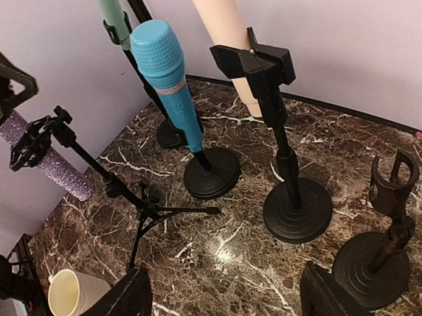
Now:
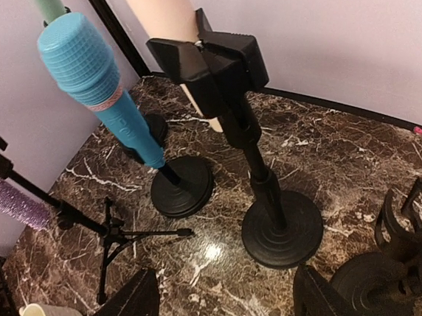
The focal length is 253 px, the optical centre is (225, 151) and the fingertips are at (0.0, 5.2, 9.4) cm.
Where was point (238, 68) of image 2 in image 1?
[278, 68]
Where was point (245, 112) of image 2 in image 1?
[278, 99]
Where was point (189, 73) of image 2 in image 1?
[249, 68]
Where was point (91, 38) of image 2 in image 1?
[173, 40]
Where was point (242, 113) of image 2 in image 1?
[276, 99]
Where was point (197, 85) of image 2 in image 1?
[254, 76]
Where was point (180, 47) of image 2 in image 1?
[239, 53]
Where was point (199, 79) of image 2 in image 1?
[256, 72]
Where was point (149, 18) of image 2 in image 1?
[217, 31]
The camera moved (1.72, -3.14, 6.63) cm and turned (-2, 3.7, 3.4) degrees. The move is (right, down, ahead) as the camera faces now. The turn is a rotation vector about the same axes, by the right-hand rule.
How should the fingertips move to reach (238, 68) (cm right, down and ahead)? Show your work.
In image 1: (278, 68)
Lens distortion: too large to triangulate
Estimated depth ≈ 10.5 cm
Right of the camera ≈ 0.6 cm
Down from the camera ≈ -3.6 cm
From the fingertips = (right, down, depth) − fingertips = (0.6, -3.6, 10.5) − (0.0, 5.2, 9.4) = (0.6, -8.8, 1.1) cm
Between the fingers? no
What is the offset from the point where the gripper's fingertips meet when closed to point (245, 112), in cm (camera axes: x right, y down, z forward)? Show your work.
In image 1: (278, 99)
Lens distortion: too large to triangulate
Estimated depth ≈ 14.4 cm
Right of the camera = (x − centre x) × depth / focal length = (245 − 225) × 14.4 / 253 = 1.1 cm
Down from the camera = (y − centre y) × depth / focal length = (112 − 151) × 14.4 / 253 = -2.2 cm
From the fingertips = (right, down, depth) − fingertips = (1.1, -2.2, 14.4) − (0.0, 5.2, 9.4) = (1.1, -7.4, 5.0) cm
Between the fingers? no
